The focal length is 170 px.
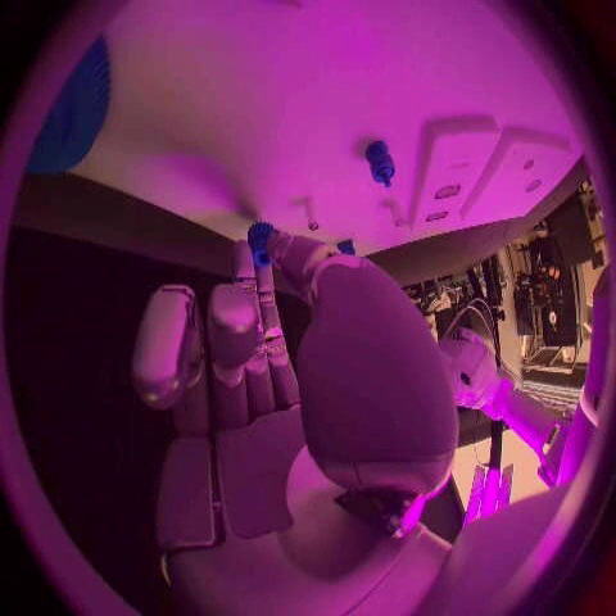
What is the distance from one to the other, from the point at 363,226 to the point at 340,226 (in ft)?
0.086

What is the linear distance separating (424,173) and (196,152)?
0.464ft

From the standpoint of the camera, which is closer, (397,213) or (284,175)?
(284,175)

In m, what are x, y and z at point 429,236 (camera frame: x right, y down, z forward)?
(0.177, -0.080, 0.198)

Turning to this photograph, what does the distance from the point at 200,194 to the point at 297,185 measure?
0.065 meters

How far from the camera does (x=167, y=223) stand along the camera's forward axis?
0.109m

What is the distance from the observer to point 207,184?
0.086 metres

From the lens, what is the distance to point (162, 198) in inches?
3.26

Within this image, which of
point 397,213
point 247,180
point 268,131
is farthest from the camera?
point 397,213

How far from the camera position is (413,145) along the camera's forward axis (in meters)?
0.076

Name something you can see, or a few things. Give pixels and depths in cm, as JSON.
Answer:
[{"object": "blue peg", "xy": [379, 161], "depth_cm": 7.8}]

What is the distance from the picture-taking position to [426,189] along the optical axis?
0.103 metres

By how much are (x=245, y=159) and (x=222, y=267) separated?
0.155 metres

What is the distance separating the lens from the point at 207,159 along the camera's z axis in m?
0.072

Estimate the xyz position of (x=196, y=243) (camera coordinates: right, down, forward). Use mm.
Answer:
(-105, -51, 147)

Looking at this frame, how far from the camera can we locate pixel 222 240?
15.5cm

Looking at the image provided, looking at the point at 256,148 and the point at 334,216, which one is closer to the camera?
the point at 256,148

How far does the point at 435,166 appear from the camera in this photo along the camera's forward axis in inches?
3.15
